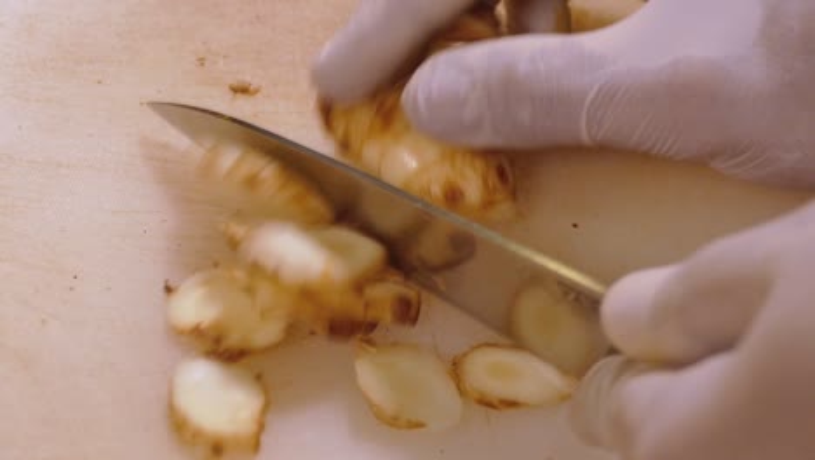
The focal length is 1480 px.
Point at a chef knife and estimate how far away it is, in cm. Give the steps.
Position in the image: (406, 223)
Edges: (148, 105), (594, 304)
Size in the image = √((594 - 148)² + (304 - 105)²) = 488 px
Actual size ≈ 15.5 cm
Distance from the camera = focal length × actual size / size in the image = 1480 × 15.5 / 488 = 47.0 cm
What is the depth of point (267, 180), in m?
0.47
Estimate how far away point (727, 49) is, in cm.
45.1
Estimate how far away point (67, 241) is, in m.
0.50
